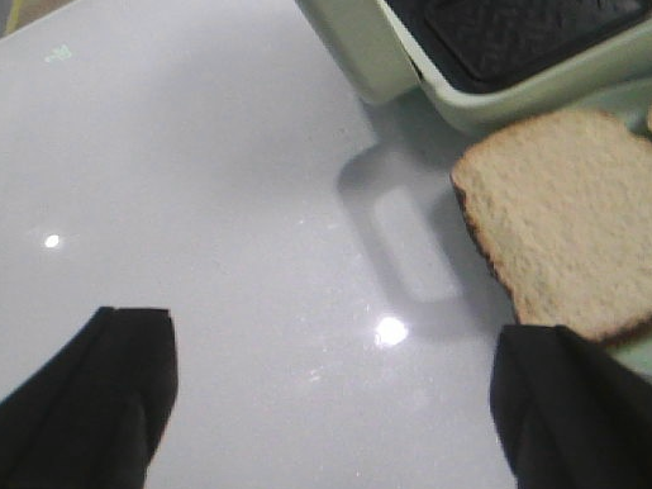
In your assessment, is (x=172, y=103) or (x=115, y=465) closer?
(x=115, y=465)

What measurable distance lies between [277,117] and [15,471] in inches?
17.41

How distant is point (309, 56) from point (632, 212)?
31.7 centimetres

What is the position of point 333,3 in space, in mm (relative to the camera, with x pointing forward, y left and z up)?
(271, -3, 107)

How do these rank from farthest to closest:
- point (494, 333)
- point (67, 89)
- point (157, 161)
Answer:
point (67, 89)
point (157, 161)
point (494, 333)

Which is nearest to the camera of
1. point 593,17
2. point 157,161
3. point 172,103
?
point 593,17

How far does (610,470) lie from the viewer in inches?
2.97

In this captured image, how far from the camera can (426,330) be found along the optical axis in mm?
336

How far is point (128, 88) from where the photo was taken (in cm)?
61.0

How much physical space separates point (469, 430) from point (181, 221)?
0.26 meters

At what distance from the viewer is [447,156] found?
1.313 ft

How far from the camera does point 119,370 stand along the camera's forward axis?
9.2 cm

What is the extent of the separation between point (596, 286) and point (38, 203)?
46.2 cm

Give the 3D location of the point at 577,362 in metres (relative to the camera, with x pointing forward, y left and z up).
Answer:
(0.094, -0.038, -0.018)

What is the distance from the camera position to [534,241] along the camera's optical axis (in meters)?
0.30

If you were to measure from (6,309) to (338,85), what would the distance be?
306mm

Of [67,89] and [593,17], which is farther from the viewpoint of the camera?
[67,89]

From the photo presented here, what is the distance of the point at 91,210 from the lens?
1.677 feet

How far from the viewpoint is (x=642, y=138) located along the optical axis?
32.1 cm

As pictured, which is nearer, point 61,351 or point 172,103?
point 61,351

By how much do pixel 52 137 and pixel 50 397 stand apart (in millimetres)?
583

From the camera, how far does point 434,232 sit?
0.37 metres

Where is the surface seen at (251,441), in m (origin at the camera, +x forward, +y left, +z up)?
(0.338, 0.040, -0.105)
